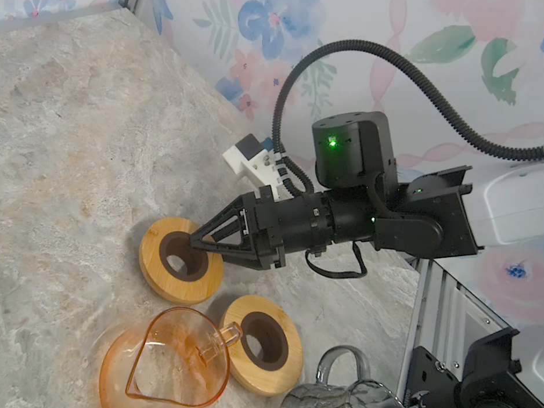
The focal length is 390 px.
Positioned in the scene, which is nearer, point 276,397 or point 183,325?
point 183,325

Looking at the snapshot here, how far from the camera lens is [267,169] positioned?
1.522 feet

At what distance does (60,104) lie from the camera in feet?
1.588

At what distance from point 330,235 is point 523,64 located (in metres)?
0.381

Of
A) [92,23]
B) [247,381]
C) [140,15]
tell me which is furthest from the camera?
[140,15]

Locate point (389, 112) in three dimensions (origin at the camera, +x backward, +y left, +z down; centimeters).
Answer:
(-69.6, -18.3, -14.1)

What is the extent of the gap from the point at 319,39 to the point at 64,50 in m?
0.416

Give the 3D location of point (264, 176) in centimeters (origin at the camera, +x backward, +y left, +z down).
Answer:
(-46.8, 1.4, -3.0)

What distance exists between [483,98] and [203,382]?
542mm

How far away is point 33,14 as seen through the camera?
57.6cm

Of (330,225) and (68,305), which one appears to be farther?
(330,225)

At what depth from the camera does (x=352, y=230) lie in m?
0.430

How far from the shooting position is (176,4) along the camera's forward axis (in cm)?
74.4

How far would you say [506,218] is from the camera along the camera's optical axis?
371 mm

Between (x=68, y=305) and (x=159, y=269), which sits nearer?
(x=68, y=305)

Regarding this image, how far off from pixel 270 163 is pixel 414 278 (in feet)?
1.233

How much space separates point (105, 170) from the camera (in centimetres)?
46.7

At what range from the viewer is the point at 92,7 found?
2.222 feet

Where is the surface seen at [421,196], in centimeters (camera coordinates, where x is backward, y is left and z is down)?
(-38.7, -12.8, -0.6)

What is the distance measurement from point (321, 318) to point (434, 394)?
14.5cm

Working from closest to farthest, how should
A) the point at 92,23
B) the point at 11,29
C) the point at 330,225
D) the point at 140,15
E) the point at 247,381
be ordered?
the point at 247,381
the point at 330,225
the point at 11,29
the point at 92,23
the point at 140,15

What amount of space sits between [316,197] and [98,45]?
0.440 metres

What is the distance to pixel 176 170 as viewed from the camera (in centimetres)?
54.0
